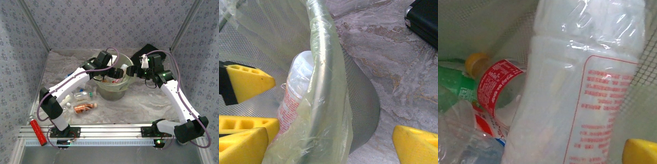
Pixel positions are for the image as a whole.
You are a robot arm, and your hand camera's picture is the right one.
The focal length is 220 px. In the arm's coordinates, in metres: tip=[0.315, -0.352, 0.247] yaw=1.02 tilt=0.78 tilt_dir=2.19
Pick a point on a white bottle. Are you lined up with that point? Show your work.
White bottle: pixel (577, 93)
Spot straight below the gripper: (522, 152)
Offset right in the image ≈ 0.014 m
Offset up in the image ≈ 0.023 m
Image right, in the arm's axes = (cos(yaw), sin(yaw)) = (cos(1.02), sin(1.02)) = (0.523, 0.852)
Image up, in the arm's axes = (-sin(yaw), cos(yaw)) = (-0.852, 0.523)
Move = offset right × image right + offset up × image up = 0.014 × (0.523, 0.852) + 0.023 × (-0.852, 0.523) = (-0.012, 0.024) m
Target = tip + move = (0.315, -0.352) + (-0.012, 0.024) = (0.303, -0.328) m
Length of the move = √((-0.012)² + 0.024²) = 0.027 m
Lined up (within 0.02 m)? 0.027 ≥ 0.02, so no
